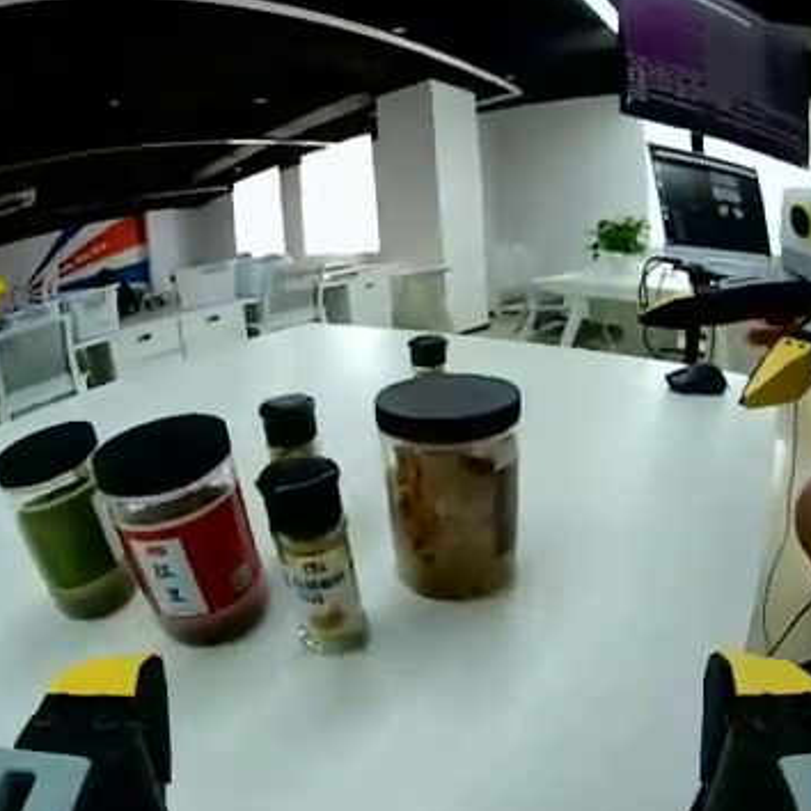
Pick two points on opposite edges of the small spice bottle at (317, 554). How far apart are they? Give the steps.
Actual span ~ 3.4 cm
Edge pixels: (283, 561), (349, 548)
Apparent span = sqrt((349 - 283)**2 + (561 - 548)**2) = 67 px
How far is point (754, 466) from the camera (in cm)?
41.3
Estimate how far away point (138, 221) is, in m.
5.597
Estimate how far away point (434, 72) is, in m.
3.628
